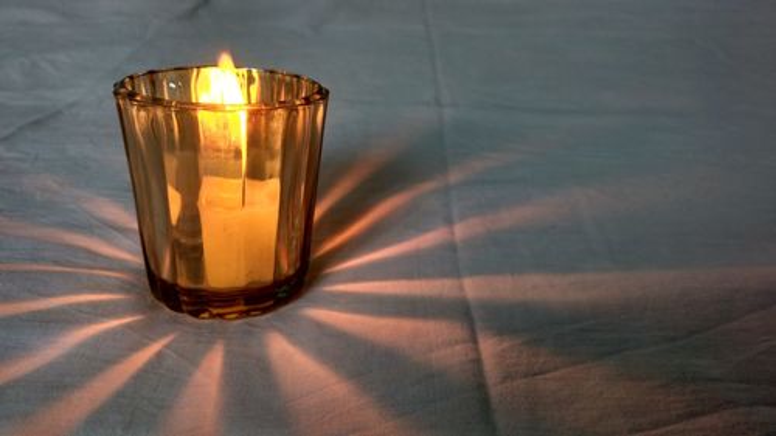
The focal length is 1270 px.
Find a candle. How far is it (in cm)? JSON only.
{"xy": [222, 182], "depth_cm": 38.3}
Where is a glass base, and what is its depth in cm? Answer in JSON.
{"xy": [225, 297], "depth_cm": 38.3}
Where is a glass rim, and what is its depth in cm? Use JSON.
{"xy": [216, 106], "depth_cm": 36.4}
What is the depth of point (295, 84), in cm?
41.5
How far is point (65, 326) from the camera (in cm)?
37.9
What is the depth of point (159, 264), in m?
0.390
